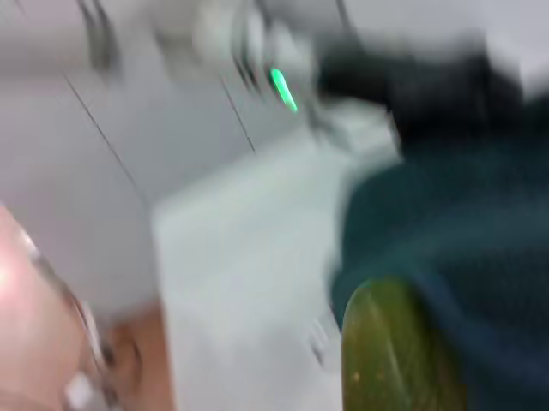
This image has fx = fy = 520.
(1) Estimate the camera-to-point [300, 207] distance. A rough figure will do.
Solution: 0.65 m.
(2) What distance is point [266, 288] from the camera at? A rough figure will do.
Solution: 0.57 m.
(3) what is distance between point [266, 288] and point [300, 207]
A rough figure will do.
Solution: 0.13 m.
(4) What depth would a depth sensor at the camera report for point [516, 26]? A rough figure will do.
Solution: 0.63 m.
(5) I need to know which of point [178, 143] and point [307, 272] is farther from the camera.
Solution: Point [178, 143].
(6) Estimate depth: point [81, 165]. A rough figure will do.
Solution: 1.14 m.
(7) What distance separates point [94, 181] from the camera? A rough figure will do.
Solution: 1.16 m.
